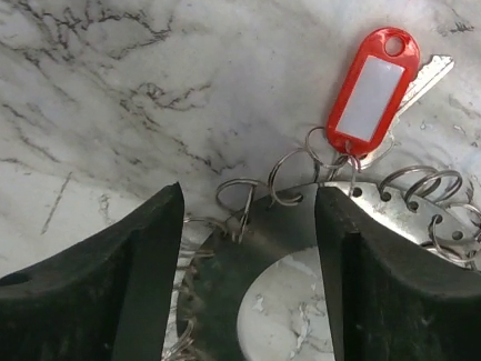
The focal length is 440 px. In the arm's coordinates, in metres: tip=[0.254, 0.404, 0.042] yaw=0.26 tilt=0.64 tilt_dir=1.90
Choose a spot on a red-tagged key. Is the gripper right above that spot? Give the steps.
Red-tagged key: pixel (379, 77)
Where the gripper would land: (253, 172)
Error right in the picture ≈ 0.046 m
Error up in the picture ≈ 0.037 m
Picture right, in the arm's axes = (cos(yaw), sin(yaw)) = (cos(0.26), sin(0.26)) = (0.966, 0.257)
Picture up, in the arm's axes = (-sin(yaw), cos(yaw)) = (-0.257, 0.966)
Move = error right × picture right + error up × picture up = 0.046 × (0.966, 0.257) + 0.037 × (-0.257, 0.966) = (0.035, 0.048) m
Goal = tip + move = (0.254, 0.404) + (0.035, 0.048) = (0.289, 0.452) m
Length of the move = √(0.035² + 0.048²) = 0.059 m
Lined up (within 0.02 m)? 0.059 ≥ 0.02, so no
